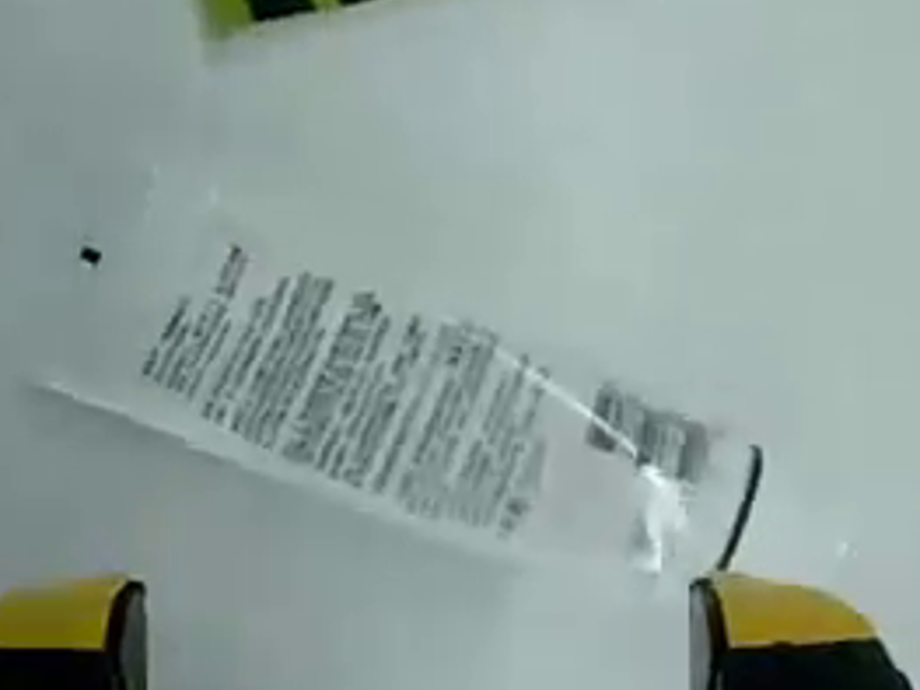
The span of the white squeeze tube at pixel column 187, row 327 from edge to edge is 0.041 meters.
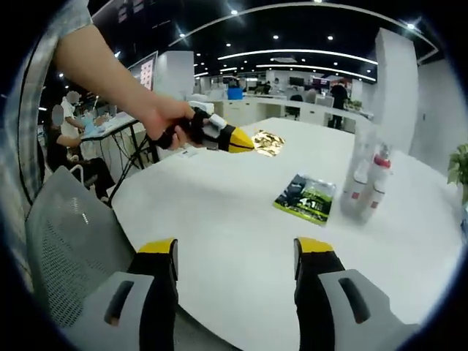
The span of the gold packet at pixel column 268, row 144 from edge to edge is 0.059 meters.
